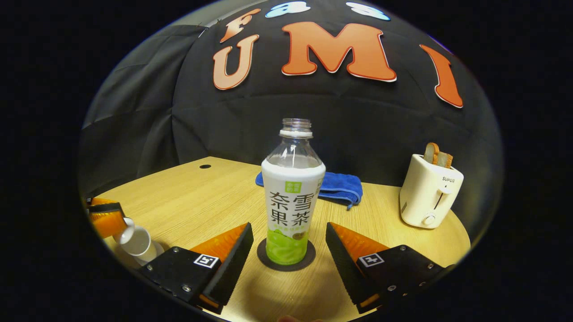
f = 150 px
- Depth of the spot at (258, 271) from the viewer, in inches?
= 5.7
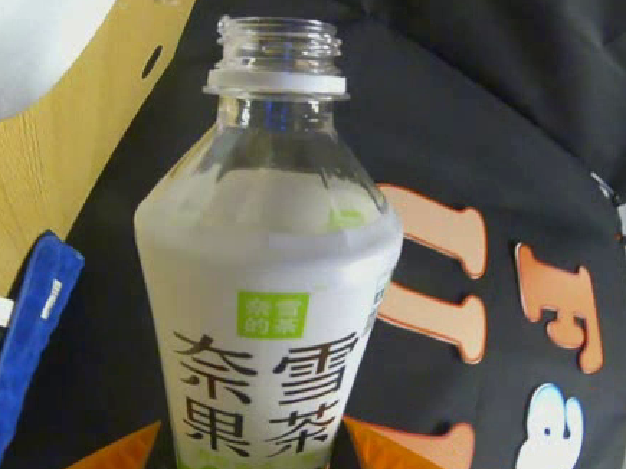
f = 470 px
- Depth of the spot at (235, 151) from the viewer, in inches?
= 3.3
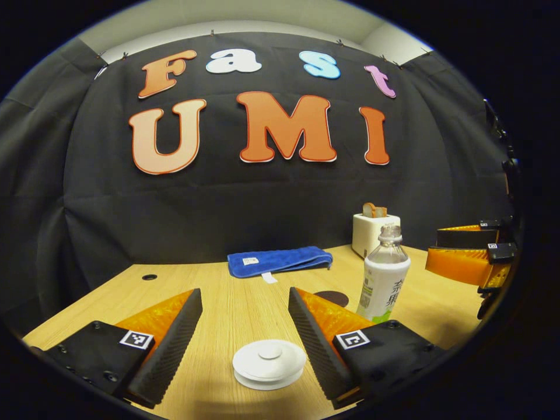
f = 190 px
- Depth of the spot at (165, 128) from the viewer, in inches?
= 20.6
